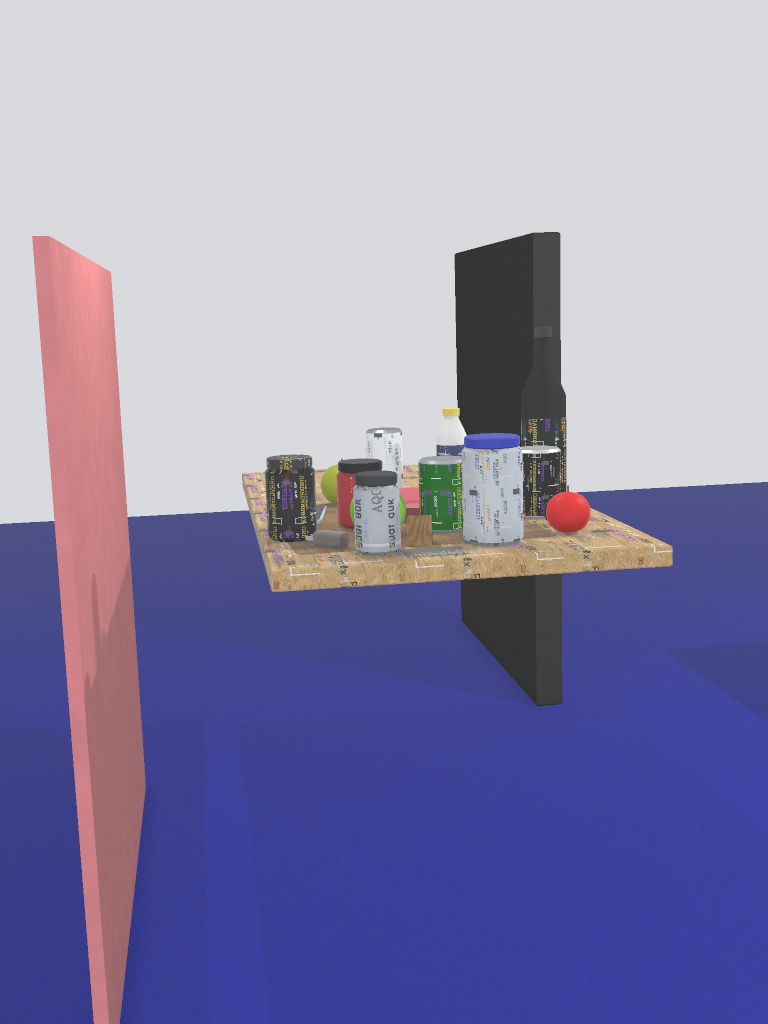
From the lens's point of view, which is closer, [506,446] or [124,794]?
[506,446]

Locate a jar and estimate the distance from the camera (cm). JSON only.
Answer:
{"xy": [377, 513], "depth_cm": 158.4}

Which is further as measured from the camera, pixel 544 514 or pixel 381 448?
pixel 381 448

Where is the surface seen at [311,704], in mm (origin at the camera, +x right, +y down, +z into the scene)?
(-196, 520, 3128)

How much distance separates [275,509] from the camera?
5.612ft

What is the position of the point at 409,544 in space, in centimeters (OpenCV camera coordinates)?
(3.7, 4.7, 165.9)

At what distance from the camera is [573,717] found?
9.735 feet

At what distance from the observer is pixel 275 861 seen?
7.308 feet

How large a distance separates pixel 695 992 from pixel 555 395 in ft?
3.14

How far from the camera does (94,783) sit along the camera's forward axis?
5.146 feet

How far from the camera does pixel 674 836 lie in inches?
89.84

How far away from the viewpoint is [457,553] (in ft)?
5.24

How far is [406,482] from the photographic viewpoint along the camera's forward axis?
2300mm

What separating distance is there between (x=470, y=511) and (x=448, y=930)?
0.78m

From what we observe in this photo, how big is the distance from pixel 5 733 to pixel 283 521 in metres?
1.61

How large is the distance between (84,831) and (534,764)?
1.36 metres

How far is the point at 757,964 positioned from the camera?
1.83 metres

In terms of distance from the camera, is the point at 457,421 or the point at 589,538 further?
the point at 457,421
